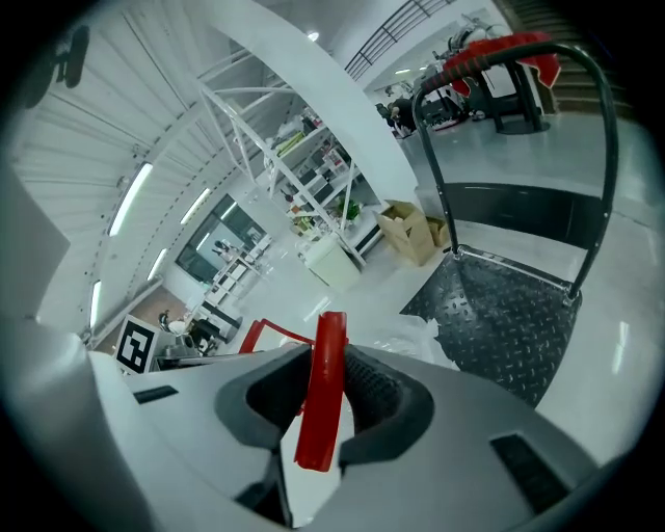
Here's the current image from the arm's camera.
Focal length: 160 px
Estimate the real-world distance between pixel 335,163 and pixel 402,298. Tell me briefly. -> The vector from pixel 335,163 to pixel 402,298 has a length of 104.4 inches.
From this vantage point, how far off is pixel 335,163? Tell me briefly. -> Pixel 335,163 has a depth from the camera of 98.0 inches.
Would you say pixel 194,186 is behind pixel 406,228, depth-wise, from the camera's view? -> Yep.
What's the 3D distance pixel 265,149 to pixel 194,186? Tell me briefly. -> Taking depth into account, pixel 265,149 and pixel 194,186 are 163.4 inches apart.
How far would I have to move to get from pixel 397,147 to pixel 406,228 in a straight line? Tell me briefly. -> A string stretched from pixel 397,147 to pixel 406,228 would measure 23.4 inches.
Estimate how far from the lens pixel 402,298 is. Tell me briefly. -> The camera sees pixel 402,298 at a depth of 34.2 inches.
